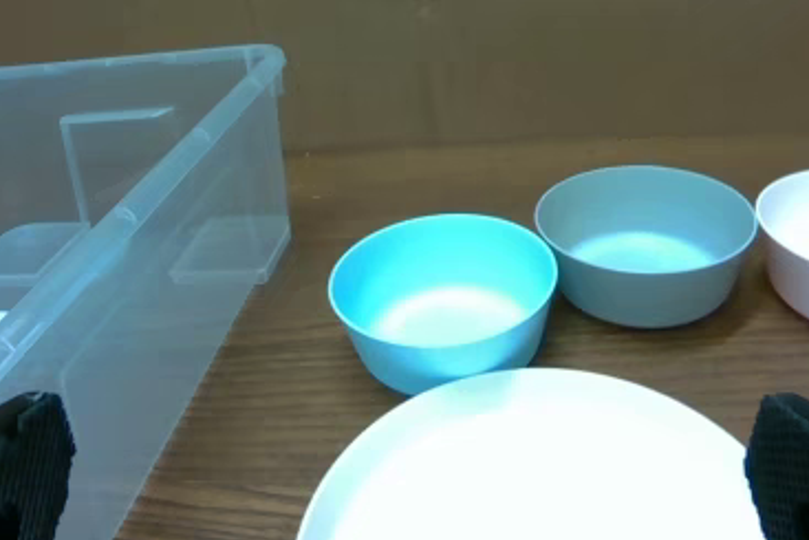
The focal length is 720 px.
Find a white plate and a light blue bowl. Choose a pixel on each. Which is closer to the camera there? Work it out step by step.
White plate: at (541, 470), depth ≈ 30.9 cm
Light blue bowl: at (441, 285), depth ≈ 43.7 cm
Comparison: 30.9 < 43.7
Closer: white plate
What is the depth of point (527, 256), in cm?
41.1
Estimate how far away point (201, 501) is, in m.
0.322
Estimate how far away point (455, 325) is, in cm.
41.1
